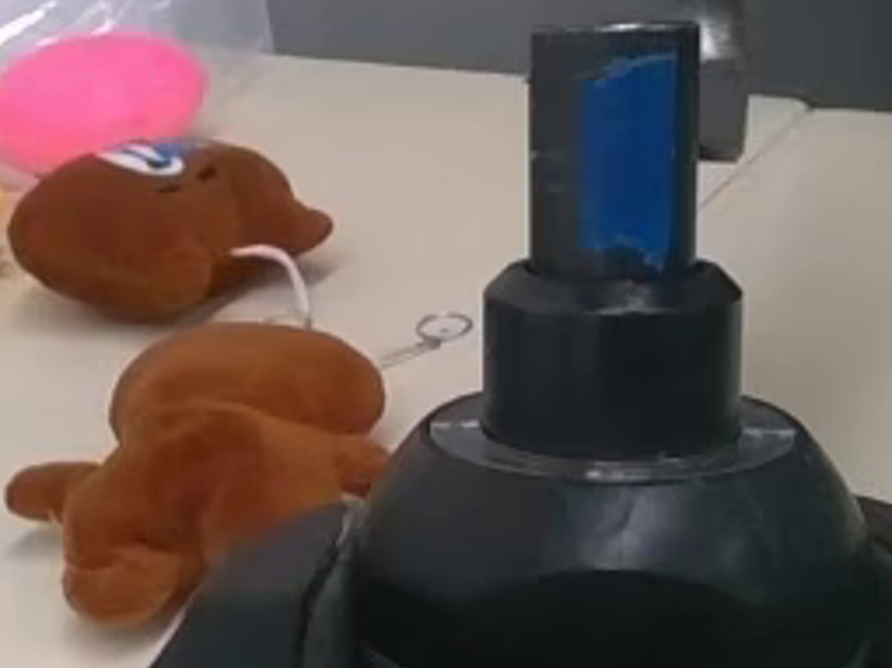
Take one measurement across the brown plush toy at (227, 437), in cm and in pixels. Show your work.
Real span ≈ 9.2 cm
Opposite edges: (63, 536), (364, 356)
Span in pixels = √((364 - 63)² + (536 - 356)²) = 351 px
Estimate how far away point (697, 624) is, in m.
0.078
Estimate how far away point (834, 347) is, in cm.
42.1
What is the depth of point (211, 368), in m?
0.349
